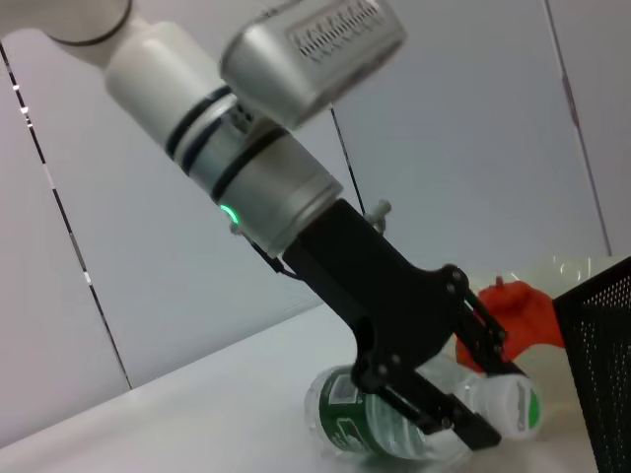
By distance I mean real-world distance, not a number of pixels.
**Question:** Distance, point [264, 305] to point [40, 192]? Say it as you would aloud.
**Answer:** Thirteen inches.

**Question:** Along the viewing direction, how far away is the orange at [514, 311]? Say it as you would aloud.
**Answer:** Eighteen inches.

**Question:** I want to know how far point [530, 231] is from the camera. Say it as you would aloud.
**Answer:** Twenty-six inches.

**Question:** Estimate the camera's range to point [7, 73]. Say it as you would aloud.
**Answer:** Twenty-eight inches.

